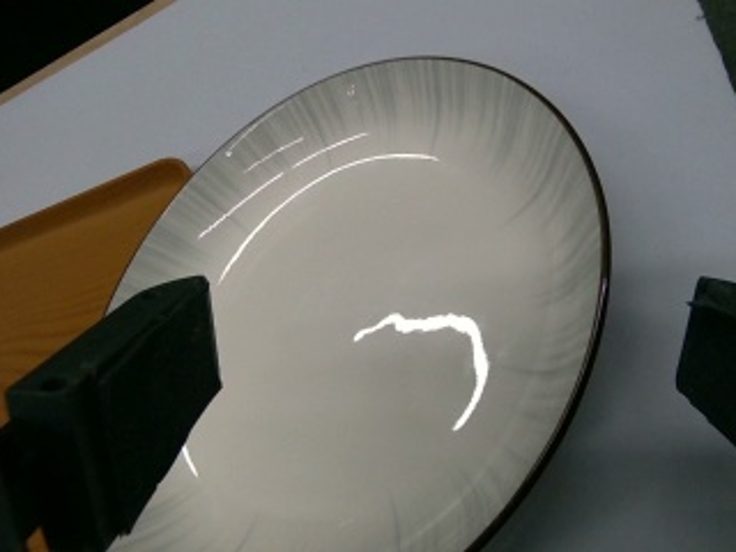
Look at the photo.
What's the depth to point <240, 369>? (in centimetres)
18.2 centimetres.

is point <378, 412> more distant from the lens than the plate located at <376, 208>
No.

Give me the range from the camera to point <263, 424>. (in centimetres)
16.5 centimetres.

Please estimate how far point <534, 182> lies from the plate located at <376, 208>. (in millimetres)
63 millimetres.

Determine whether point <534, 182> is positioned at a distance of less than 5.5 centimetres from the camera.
No.

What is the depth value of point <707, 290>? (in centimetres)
7.9 centimetres.

